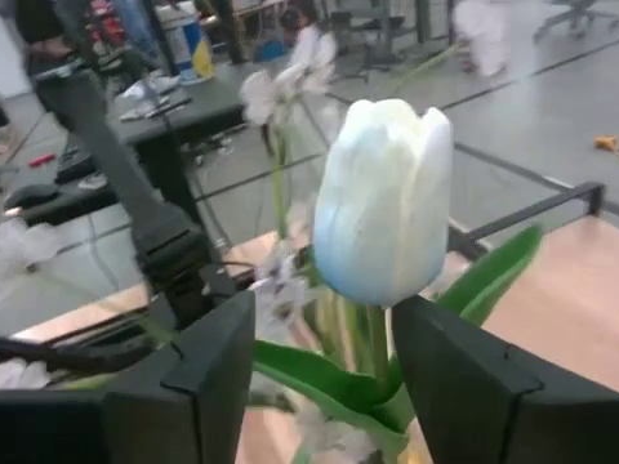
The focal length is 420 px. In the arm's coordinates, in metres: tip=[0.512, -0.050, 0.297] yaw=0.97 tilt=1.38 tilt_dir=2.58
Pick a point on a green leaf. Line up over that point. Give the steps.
Green leaf: at (342, 392)
Going straight down, the gripper lands at: (325, 304)
Error right in the picture ≈ 0.000 m
Error up in the picture ≈ 0.006 m (as if seen from straight overhead; perspective puts the point's pixel below the landing spot)
Picture right, in the arm's axes = (cos(yaw), sin(yaw)) = (cos(0.97), sin(0.97)) = (0.565, 0.825)
Picture up, in the arm's axes = (-sin(yaw), cos(yaw)) = (-0.825, 0.565)
Move = error right × picture right + error up × picture up = 0.000 × (0.565, 0.825) + 0.006 × (-0.825, 0.565) = (-0.005, 0.003) m
New position = tip + move = (0.512, -0.050) + (-0.005, 0.003) = (0.507, -0.047) m
Length of the move = √((-0.005)² + 0.003²) = 0.006 m
Lined up before moving (within 0.02 m)? 0.006 < 0.02, so yes
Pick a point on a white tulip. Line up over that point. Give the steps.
White tulip: at (382, 206)
Going straight down, the gripper lands at: (325, 304)
Error right in the picture ≈ 0.016 m
Error up in the picture ≈ -0.001 m
Picture right, in the arm's axes = (cos(yaw), sin(yaw)) = (cos(0.97), sin(0.97)) = (0.565, 0.825)
Picture up, in the arm's axes = (-sin(yaw), cos(yaw)) = (-0.825, 0.565)
Move = error right × picture right + error up × picture up = 0.016 × (0.565, 0.825) + (-0.001) × (-0.825, 0.565) = (0.010, 0.013) m
New position = tip + move = (0.512, -0.050) + (0.010, 0.013) = (0.522, -0.037) m
Length of the move = √(0.010² + 0.013²) = 0.016 m
Lined up before moving (within 0.02 m)? 0.016 < 0.02, so yes
